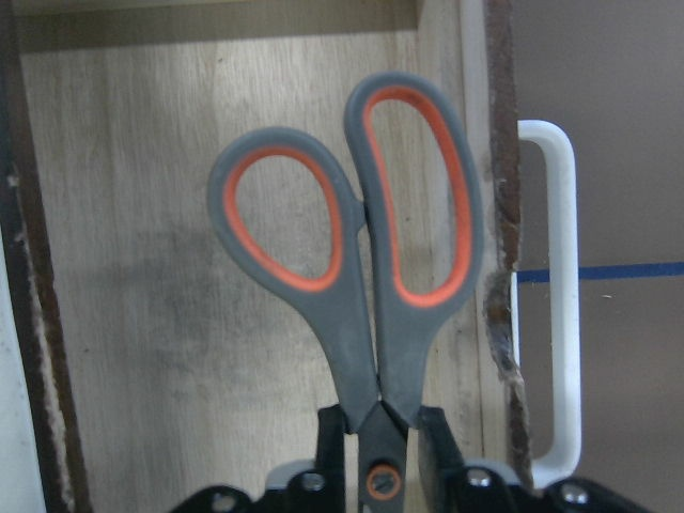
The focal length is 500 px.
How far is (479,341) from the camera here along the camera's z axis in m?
0.208

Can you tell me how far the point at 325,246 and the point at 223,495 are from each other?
15.4cm

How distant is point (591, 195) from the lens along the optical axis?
0.358 m

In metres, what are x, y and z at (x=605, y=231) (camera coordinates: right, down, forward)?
(0.191, -0.020, 0.360)

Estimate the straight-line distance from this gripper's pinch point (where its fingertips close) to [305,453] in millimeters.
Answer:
111

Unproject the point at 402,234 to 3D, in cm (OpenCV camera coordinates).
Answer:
(3.0, -1.2, 24.9)

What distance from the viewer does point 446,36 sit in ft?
0.689

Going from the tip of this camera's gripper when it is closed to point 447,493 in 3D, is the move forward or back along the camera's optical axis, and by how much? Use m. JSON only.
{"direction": "back", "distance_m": 0.044}

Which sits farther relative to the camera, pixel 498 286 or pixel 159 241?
pixel 159 241

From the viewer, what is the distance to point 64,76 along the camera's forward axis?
23.5cm

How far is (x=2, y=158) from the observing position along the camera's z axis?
6.17 inches

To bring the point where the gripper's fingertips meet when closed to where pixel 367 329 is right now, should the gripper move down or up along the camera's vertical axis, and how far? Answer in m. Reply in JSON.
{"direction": "up", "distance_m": 0.037}

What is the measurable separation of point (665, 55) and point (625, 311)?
184 millimetres

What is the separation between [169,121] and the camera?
23.8 centimetres

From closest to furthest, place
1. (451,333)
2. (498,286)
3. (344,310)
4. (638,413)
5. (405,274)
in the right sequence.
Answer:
(344,310) < (498,286) < (451,333) < (405,274) < (638,413)

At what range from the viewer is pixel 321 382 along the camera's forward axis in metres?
0.254

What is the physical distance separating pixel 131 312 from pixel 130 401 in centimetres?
4.6

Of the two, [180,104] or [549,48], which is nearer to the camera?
[180,104]

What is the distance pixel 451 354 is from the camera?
229 mm

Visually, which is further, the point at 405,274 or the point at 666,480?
the point at 666,480

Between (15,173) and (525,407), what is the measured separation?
0.199 metres

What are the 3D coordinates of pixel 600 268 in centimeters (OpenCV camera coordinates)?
(18.8, 0.8, 36.3)

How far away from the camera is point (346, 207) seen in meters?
0.139

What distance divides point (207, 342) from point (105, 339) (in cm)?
5.0

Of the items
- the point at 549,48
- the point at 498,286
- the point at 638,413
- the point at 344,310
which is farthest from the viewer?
the point at 638,413

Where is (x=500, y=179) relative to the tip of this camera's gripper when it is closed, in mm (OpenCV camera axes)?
(46, -87, 22)

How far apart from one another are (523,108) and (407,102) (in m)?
0.244
